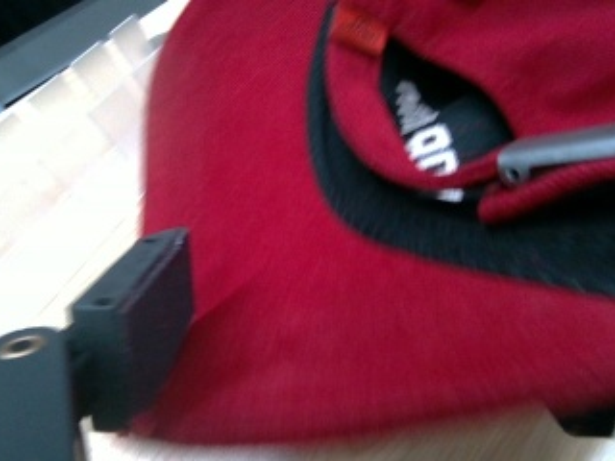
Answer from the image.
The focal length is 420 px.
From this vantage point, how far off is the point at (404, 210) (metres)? About 0.135m.
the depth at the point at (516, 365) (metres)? I'd say 0.077m.
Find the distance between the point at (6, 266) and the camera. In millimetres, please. Roughly 234mm.
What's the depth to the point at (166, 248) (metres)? It's about 0.088m away.
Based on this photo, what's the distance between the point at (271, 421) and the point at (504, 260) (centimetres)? I get 6.4cm.
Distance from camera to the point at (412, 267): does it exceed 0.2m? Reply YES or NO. NO
